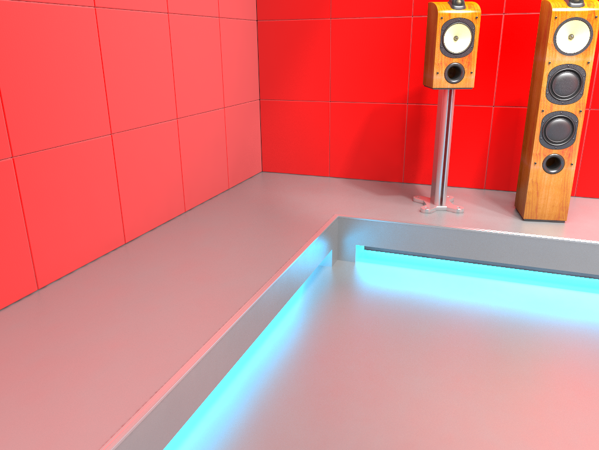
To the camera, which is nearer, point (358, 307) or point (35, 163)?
point (35, 163)

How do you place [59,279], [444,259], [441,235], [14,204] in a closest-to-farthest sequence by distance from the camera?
[14,204], [59,279], [441,235], [444,259]

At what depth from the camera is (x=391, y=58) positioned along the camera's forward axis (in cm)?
314

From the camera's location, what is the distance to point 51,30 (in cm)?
186

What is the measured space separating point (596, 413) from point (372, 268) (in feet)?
4.15

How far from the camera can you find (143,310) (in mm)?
1776

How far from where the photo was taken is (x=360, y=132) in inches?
132

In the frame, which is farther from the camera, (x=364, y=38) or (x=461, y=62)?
(x=364, y=38)

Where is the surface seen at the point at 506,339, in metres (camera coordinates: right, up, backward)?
(0.82, -0.45, -2.04)

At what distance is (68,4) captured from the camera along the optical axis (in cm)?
192

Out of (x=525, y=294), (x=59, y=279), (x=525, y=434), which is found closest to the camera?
(x=525, y=434)

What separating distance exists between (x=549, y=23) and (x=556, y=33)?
5 centimetres

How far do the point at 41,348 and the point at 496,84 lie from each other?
2.66m

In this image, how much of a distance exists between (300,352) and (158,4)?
5.59 ft

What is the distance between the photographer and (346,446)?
1.51 m

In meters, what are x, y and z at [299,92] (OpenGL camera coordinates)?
(0.00, 0.87, -3.41)

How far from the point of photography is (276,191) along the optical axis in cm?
319

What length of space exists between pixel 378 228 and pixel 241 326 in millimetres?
1146

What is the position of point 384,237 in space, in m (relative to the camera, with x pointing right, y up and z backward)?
(0.44, -0.06, -2.67)

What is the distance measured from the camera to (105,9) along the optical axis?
2.10 metres

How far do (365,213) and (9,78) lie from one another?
173cm

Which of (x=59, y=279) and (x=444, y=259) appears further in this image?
(x=444, y=259)

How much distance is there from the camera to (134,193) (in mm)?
2391
